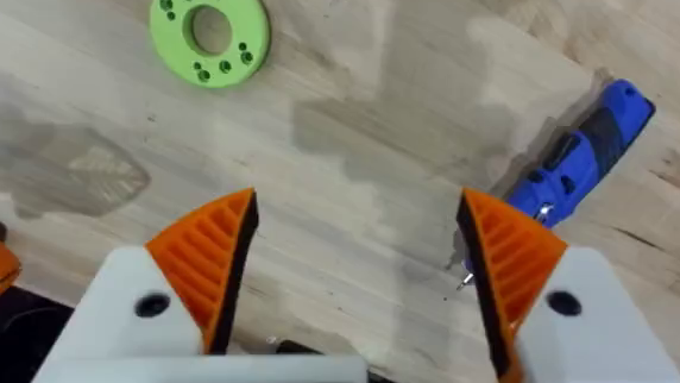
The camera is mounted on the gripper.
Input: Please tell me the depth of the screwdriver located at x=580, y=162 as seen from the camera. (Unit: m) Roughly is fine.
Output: 0.35 metres
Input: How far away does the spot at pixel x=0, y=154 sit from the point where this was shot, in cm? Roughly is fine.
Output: 40 centimetres
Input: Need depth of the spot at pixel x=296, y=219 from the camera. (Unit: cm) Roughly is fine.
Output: 42 centimetres
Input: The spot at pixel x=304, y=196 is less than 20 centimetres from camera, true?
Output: no
